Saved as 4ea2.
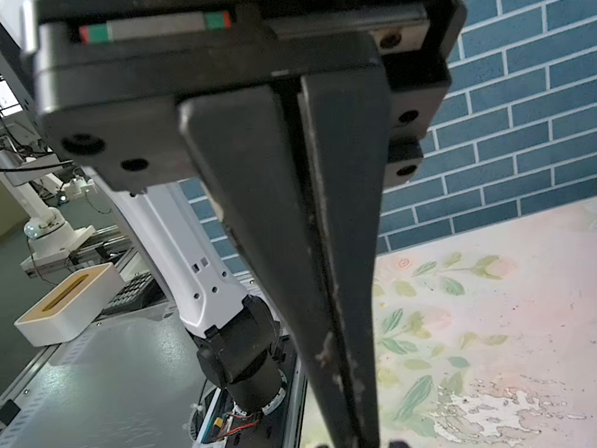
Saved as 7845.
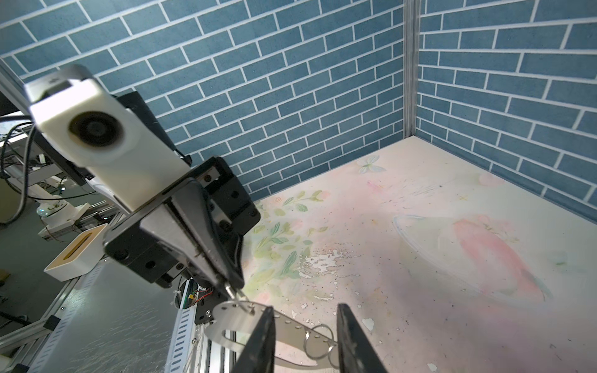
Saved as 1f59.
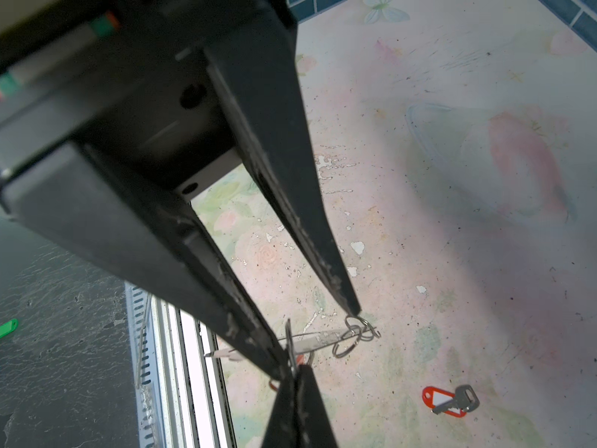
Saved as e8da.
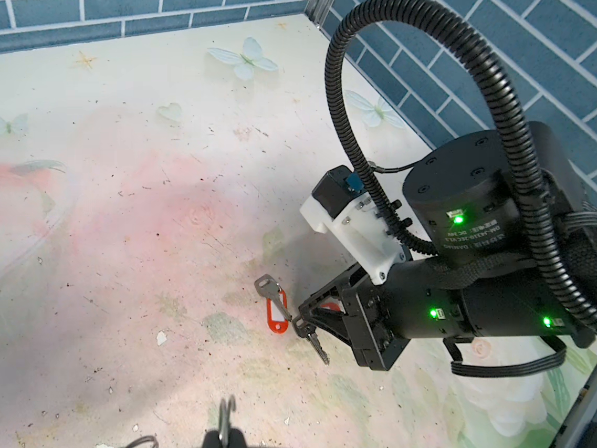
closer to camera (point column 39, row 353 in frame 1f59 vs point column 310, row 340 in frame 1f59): point column 310, row 340 in frame 1f59
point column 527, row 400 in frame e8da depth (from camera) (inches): 18.4
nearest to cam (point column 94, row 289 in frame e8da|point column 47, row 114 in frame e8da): point column 94, row 289 in frame e8da
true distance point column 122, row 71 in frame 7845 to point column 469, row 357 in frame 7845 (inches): 35.1
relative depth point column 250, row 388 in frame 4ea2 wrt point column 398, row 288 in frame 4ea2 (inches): -5.3
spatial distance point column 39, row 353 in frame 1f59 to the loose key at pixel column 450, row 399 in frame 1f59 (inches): 25.3
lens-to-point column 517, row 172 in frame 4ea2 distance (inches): 26.2
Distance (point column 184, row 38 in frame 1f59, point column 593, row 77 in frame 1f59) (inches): 24.3
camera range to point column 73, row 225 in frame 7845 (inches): 38.2
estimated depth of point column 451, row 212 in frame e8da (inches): 7.8
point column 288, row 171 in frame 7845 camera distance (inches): 31.2
